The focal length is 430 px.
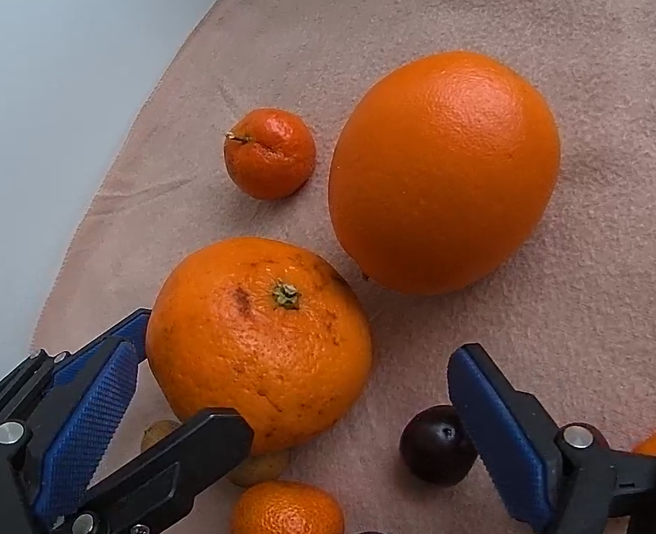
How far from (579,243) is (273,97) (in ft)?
0.566

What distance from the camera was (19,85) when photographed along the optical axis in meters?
0.206

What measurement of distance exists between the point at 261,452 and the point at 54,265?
24.3 cm

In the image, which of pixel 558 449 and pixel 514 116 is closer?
pixel 558 449

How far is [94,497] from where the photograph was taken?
80 mm

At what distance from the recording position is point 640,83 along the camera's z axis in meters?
0.119

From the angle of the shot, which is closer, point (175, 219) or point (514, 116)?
point (514, 116)

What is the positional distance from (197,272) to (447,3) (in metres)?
0.168

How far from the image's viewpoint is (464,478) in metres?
0.121

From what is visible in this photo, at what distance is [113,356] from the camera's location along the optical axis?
9.8cm

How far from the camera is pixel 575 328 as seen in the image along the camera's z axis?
0.386 ft

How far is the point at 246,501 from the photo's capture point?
125 mm

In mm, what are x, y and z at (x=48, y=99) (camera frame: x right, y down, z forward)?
(-185, -108, 227)

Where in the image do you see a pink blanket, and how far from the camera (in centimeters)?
(601, 80), 12.8 centimeters

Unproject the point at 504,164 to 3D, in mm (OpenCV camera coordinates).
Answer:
(44, -24, 99)

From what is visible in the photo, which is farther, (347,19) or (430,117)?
(347,19)

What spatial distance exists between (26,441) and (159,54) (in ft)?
0.970

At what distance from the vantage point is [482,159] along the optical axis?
0.323 feet
